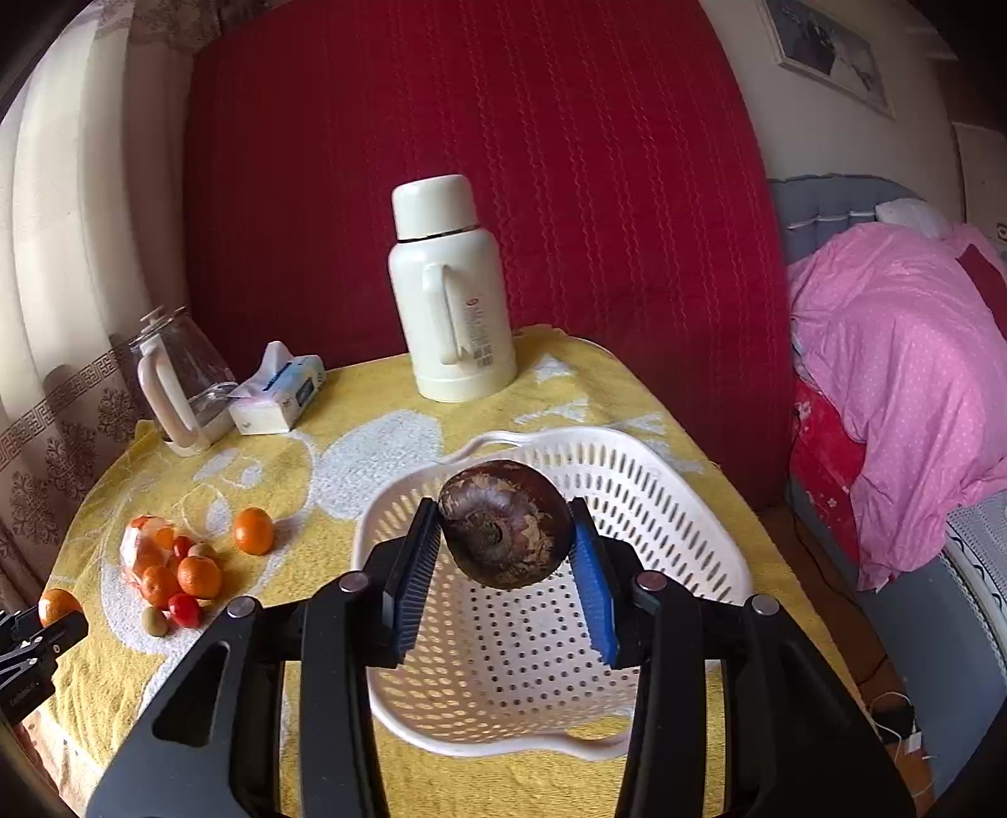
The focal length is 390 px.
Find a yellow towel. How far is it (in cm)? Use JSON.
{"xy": [369, 427], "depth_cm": 40.6}
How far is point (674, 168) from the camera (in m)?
0.781
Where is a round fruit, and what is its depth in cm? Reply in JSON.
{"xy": [253, 526], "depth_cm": 25.7}
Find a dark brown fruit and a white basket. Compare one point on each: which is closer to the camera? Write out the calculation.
Dark brown fruit: pixel (508, 523), depth ≈ 10.3 cm
White basket: pixel (501, 671), depth ≈ 17.3 cm
Depths: 10.3 < 17.3
Closer: dark brown fruit
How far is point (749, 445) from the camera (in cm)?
96.7
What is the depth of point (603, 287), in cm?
87.7
